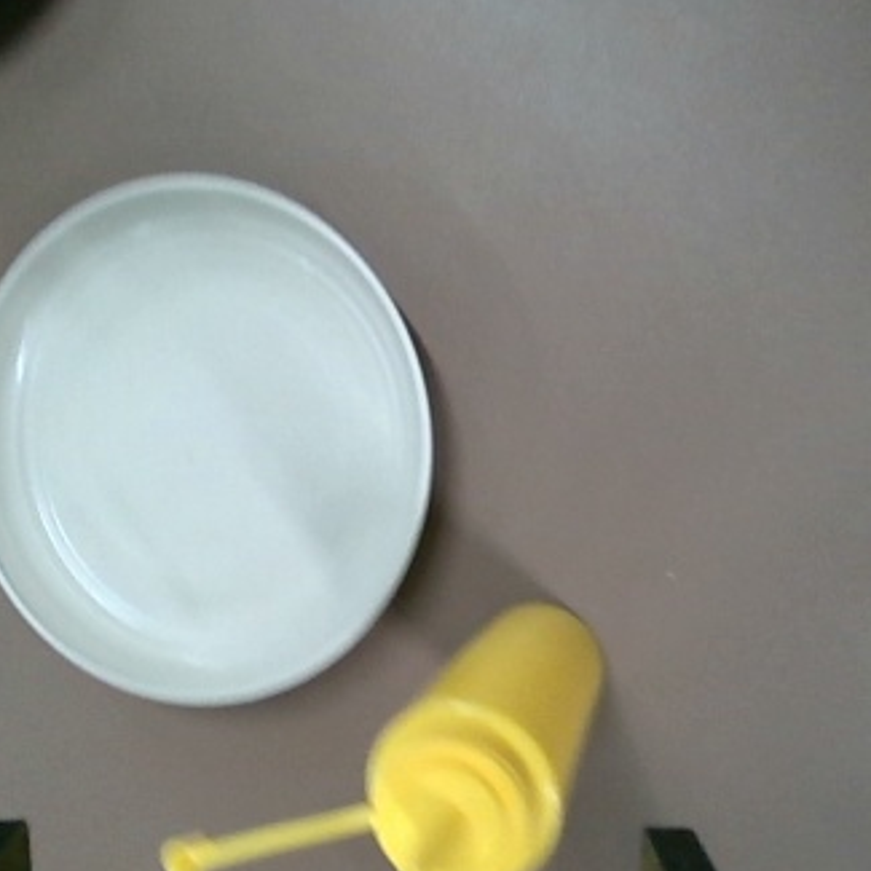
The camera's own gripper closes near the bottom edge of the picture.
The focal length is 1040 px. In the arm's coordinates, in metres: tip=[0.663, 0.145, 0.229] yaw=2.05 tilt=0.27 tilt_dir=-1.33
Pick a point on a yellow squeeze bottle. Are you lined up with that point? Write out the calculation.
Yellow squeeze bottle: at (470, 770)
Going straight down, the gripper lands at: (485, 674)
Offset right in the picture ≈ 0.003 m
Offset up in the picture ≈ -0.013 m
Picture right, in the arm's axes = (cos(yaw), sin(yaw)) = (cos(2.05), sin(2.05)) = (-0.461, 0.887)
Picture up, in the arm's axes = (-sin(yaw), cos(yaw)) = (-0.887, -0.461)
Move = offset right × picture right + offset up × picture up = 0.003 × (-0.461, 0.887) + (-0.013) × (-0.887, -0.461) = (0.010, 0.009) m
Target = tip + move = (0.663, 0.145) + (0.010, 0.009) = (0.673, 0.154) m
Distance to move = √(0.010² + 0.009²) = 0.013 m
Lined up (within 0.02 m)? 0.013 < 0.02, so yes
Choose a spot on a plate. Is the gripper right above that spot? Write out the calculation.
Plate: at (196, 414)
Going straight down, the gripper lands at: (485, 674)
Offset right in the picture ≈ -0.137 m
Offset up in the picture ≈ 0.071 m
Picture right, in the arm's axes = (cos(yaw), sin(yaw)) = (cos(2.05), sin(2.05)) = (-0.461, 0.887)
Picture up, in the arm's axes = (-sin(yaw), cos(yaw)) = (-0.887, -0.461)
Move = offset right × picture right + offset up × picture up = -0.137 × (-0.461, 0.887) + 0.071 × (-0.887, -0.461) = (0.000, -0.154) m
Target = tip + move = (0.663, 0.145) + (0.000, -0.154) = (0.663, -0.009) m
Distance to move = √(0.000² + (-0.154)²) = 0.154 m
Lined up (within 0.02 m)? 0.154 ≥ 0.02, so no
